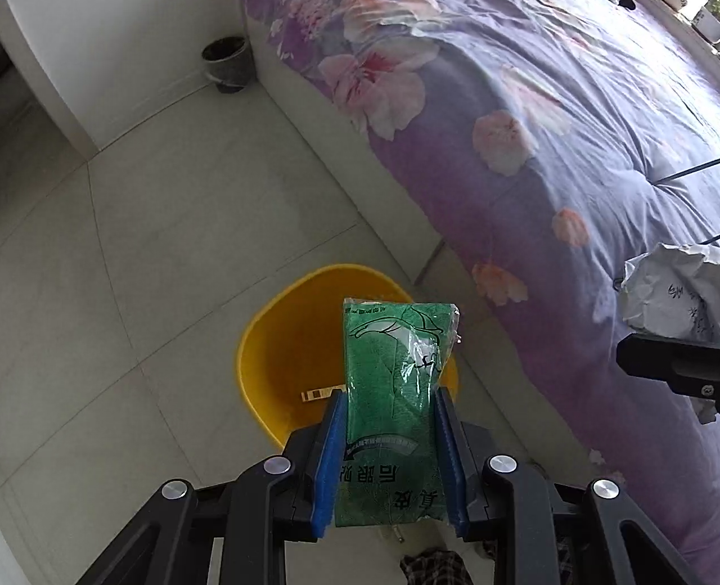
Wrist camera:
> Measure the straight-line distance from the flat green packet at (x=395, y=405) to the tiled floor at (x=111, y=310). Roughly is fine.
90 centimetres
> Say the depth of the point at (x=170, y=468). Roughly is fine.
62 centimetres
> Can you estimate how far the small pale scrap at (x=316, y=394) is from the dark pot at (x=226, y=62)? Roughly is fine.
96 centimetres
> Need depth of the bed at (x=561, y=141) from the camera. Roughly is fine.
33 centimetres
